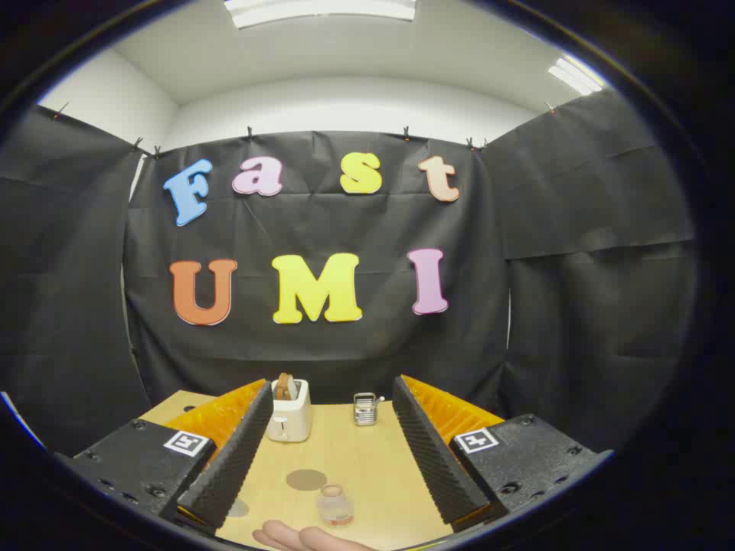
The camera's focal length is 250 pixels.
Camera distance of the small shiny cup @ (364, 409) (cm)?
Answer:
about 68 centimetres
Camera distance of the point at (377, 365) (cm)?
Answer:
about 93 centimetres
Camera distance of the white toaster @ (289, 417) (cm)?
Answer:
about 51 centimetres
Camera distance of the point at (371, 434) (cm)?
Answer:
about 61 centimetres
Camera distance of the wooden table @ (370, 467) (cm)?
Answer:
about 43 centimetres
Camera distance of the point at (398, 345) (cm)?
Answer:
about 95 centimetres
